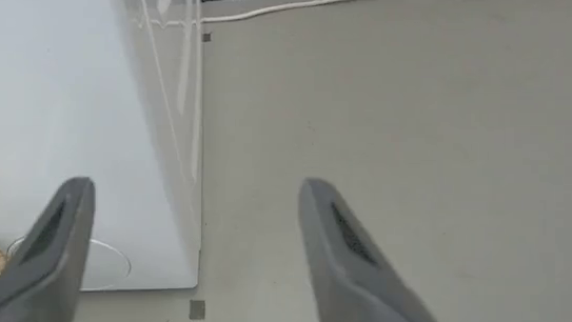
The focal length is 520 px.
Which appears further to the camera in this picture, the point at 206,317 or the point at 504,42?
the point at 504,42

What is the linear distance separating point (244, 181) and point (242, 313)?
0.167 m

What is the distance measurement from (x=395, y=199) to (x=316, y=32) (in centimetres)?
31.5

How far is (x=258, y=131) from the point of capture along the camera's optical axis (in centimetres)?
68.0

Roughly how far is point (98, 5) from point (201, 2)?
63.8cm

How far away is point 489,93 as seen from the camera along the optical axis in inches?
28.20

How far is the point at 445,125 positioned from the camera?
683mm

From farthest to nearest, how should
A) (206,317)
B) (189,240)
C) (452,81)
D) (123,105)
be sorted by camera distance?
(452,81) → (206,317) → (189,240) → (123,105)

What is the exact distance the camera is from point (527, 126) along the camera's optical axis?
26.83 inches

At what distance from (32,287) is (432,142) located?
62.9 cm

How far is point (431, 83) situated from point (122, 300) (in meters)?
0.483

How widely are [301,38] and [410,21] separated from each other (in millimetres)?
160

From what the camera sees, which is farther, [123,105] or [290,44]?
[290,44]

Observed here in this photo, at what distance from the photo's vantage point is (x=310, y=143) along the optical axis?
0.666 metres

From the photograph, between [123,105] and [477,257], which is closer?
[123,105]

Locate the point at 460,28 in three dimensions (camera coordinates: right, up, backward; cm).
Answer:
(24.4, 19.0, -79.8)

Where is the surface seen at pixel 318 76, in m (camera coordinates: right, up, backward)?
(0.042, 0.119, -0.743)

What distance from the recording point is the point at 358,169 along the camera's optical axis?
640 mm

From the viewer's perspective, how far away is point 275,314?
0.524m

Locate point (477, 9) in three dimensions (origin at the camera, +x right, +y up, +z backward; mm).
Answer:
(275, 223, -823)

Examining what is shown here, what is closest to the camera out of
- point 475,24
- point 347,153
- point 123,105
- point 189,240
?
point 123,105

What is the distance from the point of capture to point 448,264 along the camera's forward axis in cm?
56.3

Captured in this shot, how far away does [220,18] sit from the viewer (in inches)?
32.74
